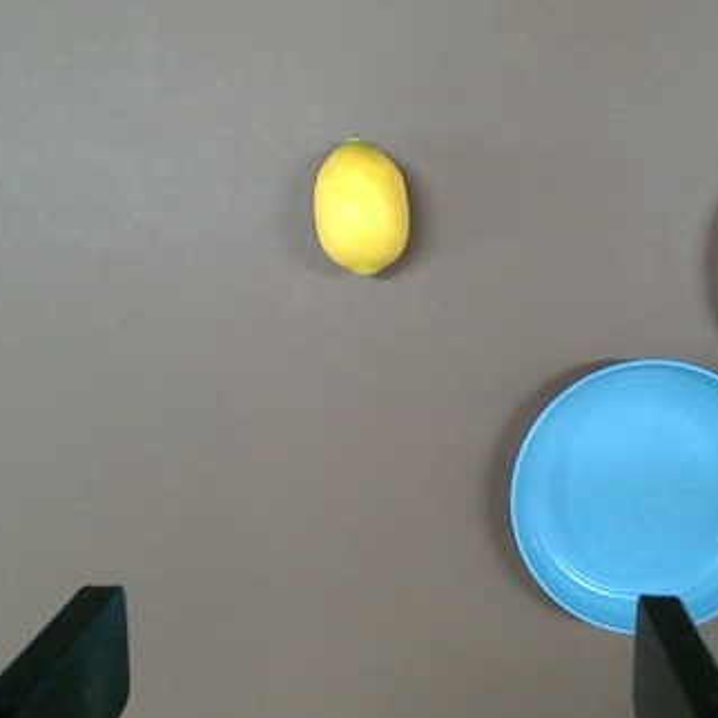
Query: Is there more horizontal room between the plate seen at x=649, y=469 and the left edge of the photo than between it and the right edge?
Result: yes
Query: Splitting the image down the middle, would the left piece hold more or less of the plate seen at x=649, y=469 than the right piece?
Result: less
